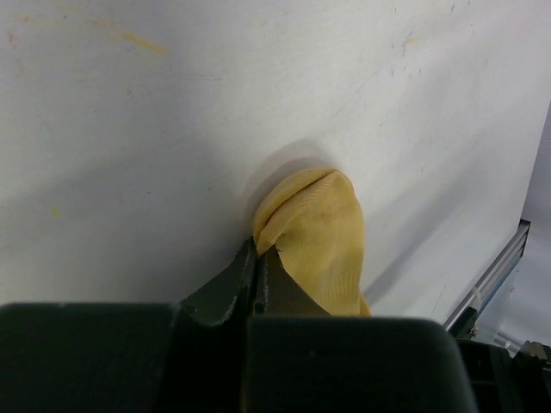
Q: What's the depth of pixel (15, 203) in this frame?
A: roughly 8.9 centimetres
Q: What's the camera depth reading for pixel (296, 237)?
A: roughly 15.5 centimetres
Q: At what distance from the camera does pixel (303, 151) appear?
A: roughly 15.3 centimetres
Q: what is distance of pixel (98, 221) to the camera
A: roughly 10.5 centimetres
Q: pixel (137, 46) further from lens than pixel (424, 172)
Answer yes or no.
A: no
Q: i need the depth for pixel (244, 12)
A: roughly 11.2 centimetres
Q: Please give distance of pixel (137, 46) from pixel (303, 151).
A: roughly 8.1 centimetres
